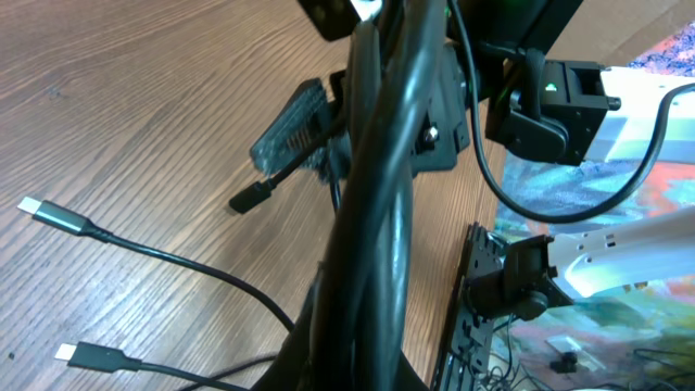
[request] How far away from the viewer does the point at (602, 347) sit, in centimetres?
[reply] The camera is 138.0 centimetres from the point at (602, 347).
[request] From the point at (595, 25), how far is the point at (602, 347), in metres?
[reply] Straight line: 1.251 metres.
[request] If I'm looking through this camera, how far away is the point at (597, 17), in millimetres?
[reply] The point at (597, 17) sits about 725 millimetres away.
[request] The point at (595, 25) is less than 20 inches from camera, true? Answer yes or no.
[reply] no
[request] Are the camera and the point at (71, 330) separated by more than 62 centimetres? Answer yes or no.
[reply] no
